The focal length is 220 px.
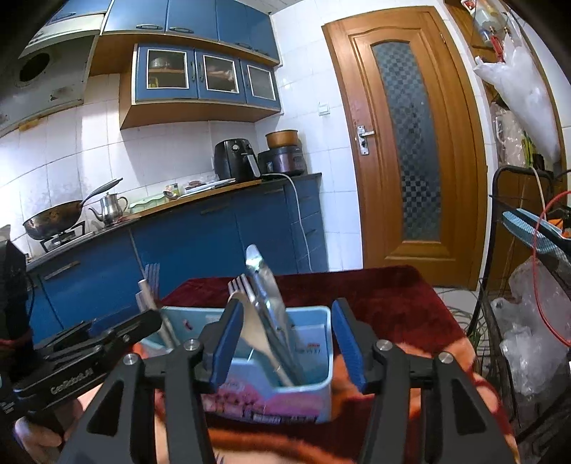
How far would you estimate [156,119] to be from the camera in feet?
3.06

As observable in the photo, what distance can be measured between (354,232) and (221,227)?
0.96 meters

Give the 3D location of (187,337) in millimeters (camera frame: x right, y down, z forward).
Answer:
(-117, 107, 226)

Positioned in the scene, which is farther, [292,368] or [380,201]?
[380,201]

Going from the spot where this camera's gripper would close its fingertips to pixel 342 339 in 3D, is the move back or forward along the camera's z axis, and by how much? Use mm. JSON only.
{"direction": "back", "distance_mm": 32}

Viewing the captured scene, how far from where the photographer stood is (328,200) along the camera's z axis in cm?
151.4

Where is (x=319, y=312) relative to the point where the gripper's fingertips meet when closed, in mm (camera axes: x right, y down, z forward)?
(28, 19, 52)

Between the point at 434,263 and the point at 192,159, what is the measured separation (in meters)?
1.68

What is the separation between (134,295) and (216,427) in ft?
2.09

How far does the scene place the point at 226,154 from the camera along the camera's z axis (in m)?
1.12

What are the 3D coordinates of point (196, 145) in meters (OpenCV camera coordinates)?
(-0.587, -0.675, 1.242)

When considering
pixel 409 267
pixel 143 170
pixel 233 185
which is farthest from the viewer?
pixel 143 170

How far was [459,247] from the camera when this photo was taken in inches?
40.27

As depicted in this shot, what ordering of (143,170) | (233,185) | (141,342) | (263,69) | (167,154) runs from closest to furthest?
(141,342) → (233,185) → (143,170) → (167,154) → (263,69)

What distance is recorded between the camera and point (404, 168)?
3.519ft

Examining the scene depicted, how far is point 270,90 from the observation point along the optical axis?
1304 mm

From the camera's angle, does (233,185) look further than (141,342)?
Yes

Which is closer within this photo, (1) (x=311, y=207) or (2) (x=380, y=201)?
(2) (x=380, y=201)

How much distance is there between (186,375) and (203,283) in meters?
0.48

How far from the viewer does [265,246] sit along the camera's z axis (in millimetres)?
1129

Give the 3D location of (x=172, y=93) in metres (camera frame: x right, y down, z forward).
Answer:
(-0.560, -0.764, 0.774)

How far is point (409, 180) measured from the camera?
1.09 meters

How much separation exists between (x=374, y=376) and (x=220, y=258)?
2.945ft

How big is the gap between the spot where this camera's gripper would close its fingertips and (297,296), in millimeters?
269

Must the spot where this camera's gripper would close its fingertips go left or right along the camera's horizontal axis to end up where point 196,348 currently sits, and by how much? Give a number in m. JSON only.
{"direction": "left", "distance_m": 0.035}

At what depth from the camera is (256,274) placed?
7.48 inches

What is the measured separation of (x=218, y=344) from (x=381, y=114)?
135.5 centimetres
